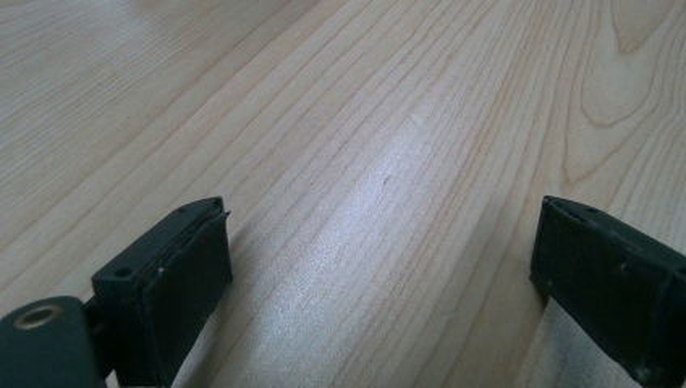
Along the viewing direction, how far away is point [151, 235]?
7.1 centimeters, roughly.
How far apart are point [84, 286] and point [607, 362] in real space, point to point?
approx 14.3 centimeters
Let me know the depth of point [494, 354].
Its depth is about 9.3 centimeters.
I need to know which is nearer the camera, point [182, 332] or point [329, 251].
Going with point [182, 332].
